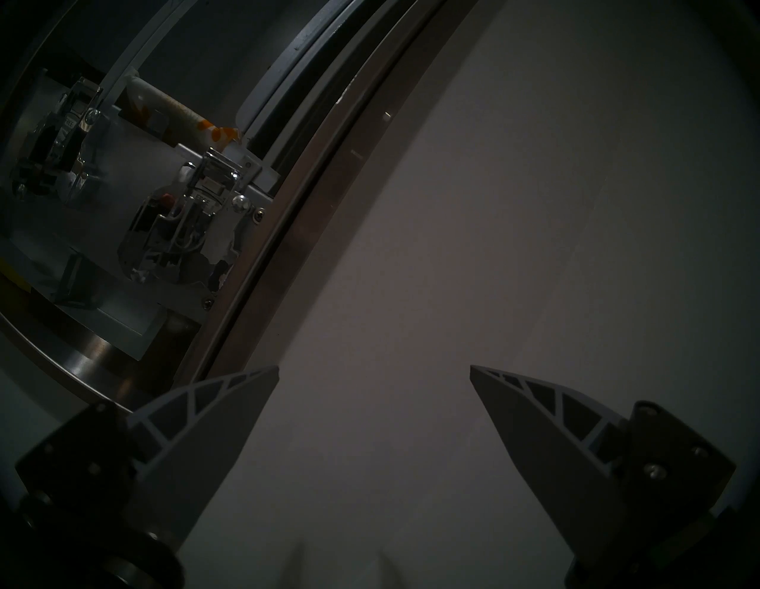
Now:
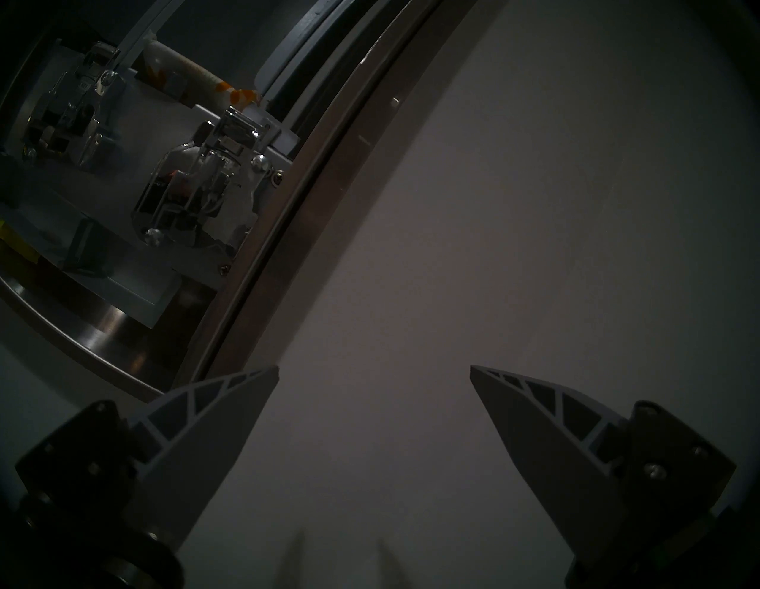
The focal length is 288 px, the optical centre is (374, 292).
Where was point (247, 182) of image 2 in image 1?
[228, 221]
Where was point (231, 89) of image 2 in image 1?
[212, 128]
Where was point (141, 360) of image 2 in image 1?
[127, 385]
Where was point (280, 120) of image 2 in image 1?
[261, 158]
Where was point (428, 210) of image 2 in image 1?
[407, 239]
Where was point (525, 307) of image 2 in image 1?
[504, 329]
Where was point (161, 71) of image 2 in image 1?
[144, 108]
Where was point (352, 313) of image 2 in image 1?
[334, 339]
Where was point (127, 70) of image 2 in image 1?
[110, 107]
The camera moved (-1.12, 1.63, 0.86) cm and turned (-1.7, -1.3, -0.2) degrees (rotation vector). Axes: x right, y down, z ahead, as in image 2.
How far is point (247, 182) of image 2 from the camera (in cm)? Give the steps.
In image 1: (228, 221)
Lens distortion: small
With the camera's turn undone = (228, 221) rotated by (1.7, 1.3, 0.2) degrees = (235, 212)
Disparity in y = 212 − 182 = 30 px
Pixels from centre = 212 − 292 = -80 px
Depth = (focal length × move down − pixels from centre × move ahead) / disparity = (288 × 1.63 − (-80) × 0.86) / 30 = (469.44 − (-68.8)) / 30 = 538.24 / 30 = 17.9 cm
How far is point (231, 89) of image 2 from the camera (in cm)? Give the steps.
In image 1: (212, 128)
Lens distortion: too large to triangulate
Depth ≈ 17.4 cm
